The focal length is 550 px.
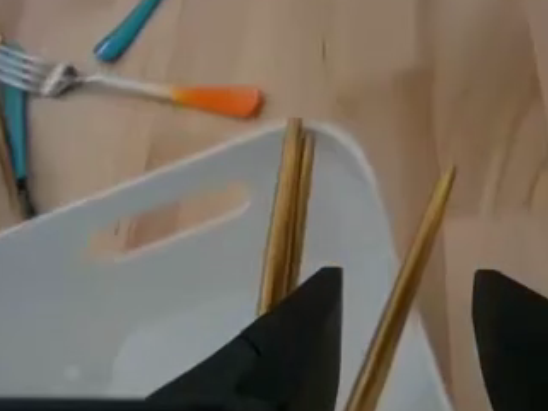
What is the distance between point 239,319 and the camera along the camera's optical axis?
22.5 cm

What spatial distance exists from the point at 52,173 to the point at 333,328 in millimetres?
251

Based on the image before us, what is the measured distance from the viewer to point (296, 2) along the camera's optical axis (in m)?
0.298

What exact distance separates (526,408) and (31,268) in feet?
0.519

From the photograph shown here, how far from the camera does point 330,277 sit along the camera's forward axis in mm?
100

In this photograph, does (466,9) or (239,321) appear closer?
(239,321)

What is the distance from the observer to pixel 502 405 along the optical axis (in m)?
0.085

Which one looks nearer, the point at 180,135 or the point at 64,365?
the point at 64,365

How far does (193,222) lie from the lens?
25.9cm

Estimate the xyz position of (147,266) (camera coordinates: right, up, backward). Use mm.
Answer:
(-45, -22, -212)

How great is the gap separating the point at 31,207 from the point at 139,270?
11.3cm

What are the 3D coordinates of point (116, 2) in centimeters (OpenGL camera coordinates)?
(-9.2, 12.2, -35.0)

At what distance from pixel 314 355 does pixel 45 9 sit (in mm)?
362

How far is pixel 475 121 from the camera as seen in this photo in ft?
0.748

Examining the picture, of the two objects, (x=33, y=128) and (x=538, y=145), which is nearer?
(x=538, y=145)

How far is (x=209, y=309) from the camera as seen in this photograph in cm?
23.1

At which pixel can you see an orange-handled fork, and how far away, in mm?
(118, 82), 314 mm

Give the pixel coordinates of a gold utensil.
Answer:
[390, 318]

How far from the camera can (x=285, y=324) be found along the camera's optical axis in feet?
0.261
